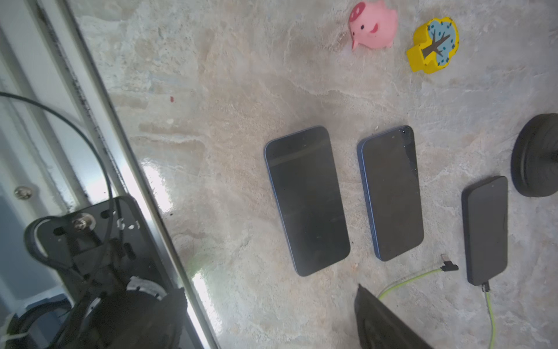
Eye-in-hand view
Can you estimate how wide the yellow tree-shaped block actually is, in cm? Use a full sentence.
For the yellow tree-shaped block, the width is 5.8 cm.
